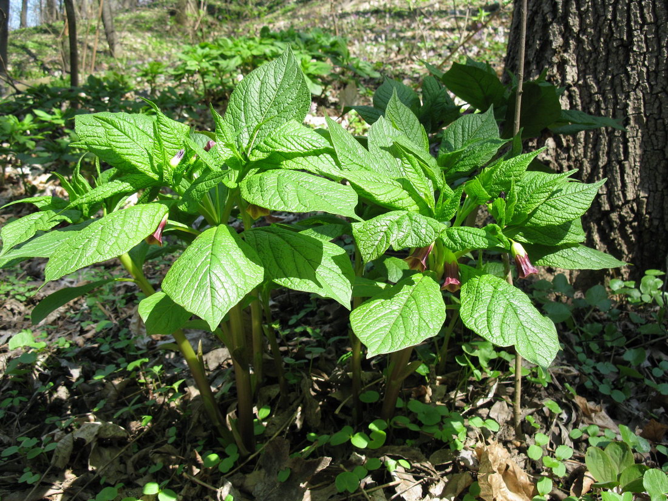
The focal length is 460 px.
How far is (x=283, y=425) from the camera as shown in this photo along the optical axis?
1697 millimetres

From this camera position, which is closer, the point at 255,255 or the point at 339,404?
the point at 255,255

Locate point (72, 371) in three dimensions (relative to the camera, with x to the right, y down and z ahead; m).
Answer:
(-1.26, 0.58, 2.20)

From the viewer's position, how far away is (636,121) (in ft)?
6.90

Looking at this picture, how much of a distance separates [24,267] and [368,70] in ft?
11.9

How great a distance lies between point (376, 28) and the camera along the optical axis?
7.79m

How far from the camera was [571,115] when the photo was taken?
1706 mm

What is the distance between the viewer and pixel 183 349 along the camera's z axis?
143 cm

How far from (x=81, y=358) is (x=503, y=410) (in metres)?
2.00

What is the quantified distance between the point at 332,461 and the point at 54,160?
3354 mm

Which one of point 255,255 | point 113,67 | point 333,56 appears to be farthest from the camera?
point 113,67

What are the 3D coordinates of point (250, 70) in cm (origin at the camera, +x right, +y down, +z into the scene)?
(-92, -198, 501)

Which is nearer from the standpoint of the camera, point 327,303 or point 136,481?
point 136,481

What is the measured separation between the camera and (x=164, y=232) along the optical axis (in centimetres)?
130

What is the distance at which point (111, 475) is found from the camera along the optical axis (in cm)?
168

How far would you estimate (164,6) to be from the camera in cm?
1382

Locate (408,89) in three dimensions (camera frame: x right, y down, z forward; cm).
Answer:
(28, -60, 170)

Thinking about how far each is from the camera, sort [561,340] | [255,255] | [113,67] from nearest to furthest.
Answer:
[255,255]
[561,340]
[113,67]

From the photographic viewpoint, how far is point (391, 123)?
4.45 ft

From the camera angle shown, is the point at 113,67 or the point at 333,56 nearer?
the point at 333,56

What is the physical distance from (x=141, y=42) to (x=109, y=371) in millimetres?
11621

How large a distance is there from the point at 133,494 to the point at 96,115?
1272 millimetres

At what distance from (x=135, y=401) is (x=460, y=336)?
1490 millimetres
